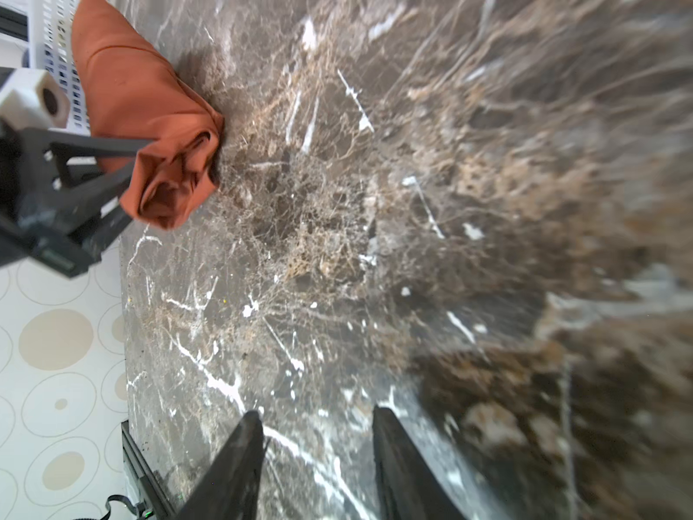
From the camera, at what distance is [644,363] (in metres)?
0.07

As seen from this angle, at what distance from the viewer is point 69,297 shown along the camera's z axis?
51.2 cm

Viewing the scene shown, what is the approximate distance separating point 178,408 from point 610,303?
35.4 cm

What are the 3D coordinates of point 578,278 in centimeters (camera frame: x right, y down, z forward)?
(5.5, 0.4, 7.6)

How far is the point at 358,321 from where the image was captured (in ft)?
0.40

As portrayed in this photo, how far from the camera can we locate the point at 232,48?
18.9 cm

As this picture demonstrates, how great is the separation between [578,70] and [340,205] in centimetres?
8.0

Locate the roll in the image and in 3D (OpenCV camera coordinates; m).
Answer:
(155,122), at (-0.137, -0.092, 0.194)

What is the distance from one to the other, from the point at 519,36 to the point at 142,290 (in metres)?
0.47

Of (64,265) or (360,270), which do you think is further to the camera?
(64,265)

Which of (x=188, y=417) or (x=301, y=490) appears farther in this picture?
(x=188, y=417)

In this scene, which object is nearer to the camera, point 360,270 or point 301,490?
point 360,270

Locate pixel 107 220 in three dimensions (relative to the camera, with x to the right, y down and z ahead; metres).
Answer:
(-0.171, -0.026, 0.190)

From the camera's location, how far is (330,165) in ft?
0.43

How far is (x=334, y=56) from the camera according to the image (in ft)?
0.42

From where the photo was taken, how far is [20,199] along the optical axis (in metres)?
0.15

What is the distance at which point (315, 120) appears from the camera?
0.14 meters

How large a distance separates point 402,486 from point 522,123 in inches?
3.50
